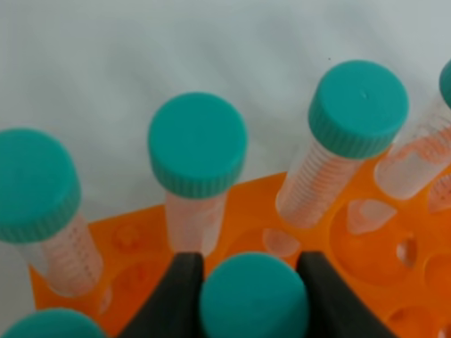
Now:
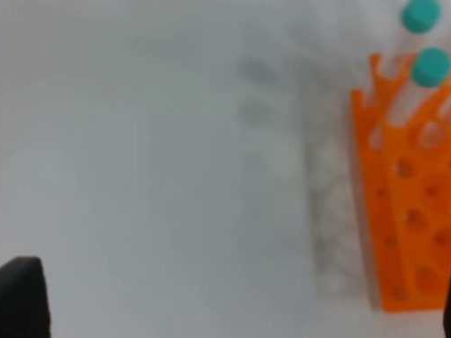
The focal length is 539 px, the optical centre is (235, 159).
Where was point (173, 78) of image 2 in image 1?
out of view
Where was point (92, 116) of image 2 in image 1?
out of view
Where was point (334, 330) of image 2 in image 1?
out of view
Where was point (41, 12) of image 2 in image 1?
out of view
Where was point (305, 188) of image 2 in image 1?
out of view
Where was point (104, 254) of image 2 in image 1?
out of view
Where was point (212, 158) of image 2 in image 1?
out of view
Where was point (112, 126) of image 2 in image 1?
out of view
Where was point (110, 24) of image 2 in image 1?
out of view
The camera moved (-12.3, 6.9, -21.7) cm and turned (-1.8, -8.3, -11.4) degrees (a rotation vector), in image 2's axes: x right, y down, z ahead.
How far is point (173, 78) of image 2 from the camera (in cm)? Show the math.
Same point in image 1: out of view, so can't triangulate
Depth by eye ≈ 40.0 cm
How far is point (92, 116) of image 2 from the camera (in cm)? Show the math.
Same point in image 1: out of view, so can't triangulate
Depth by eye ≈ 37.8 cm
